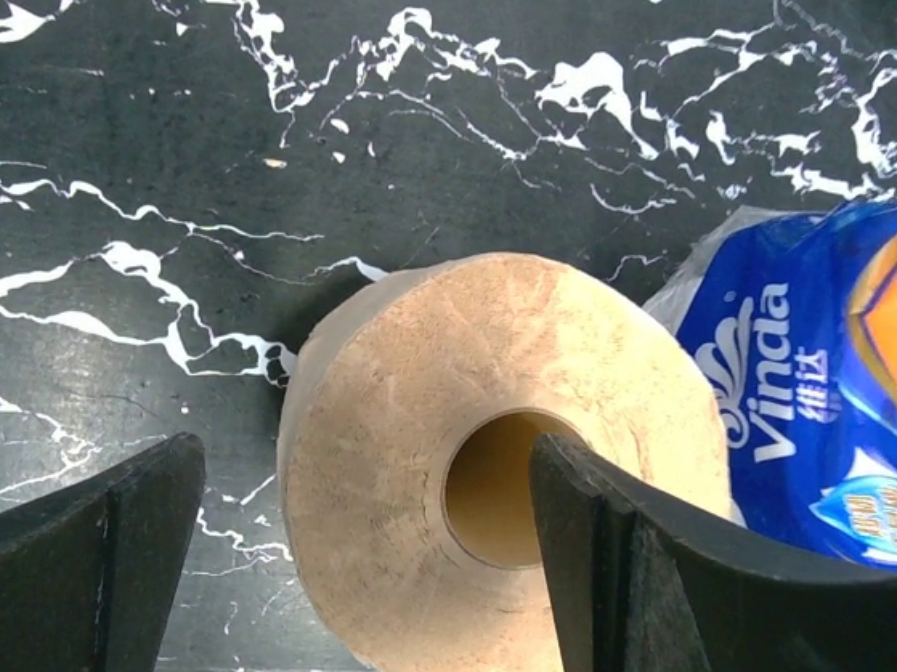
Q: In a copy of this image mirrored left-to-right, is the blue plastic wrapper to the right or left of the gripped tan roll?
A: left
Q: If you cut the photo vertically between the blue plastic wrapper and the gripped tan roll, would the gripped tan roll be on the right-hand piece?
A: no
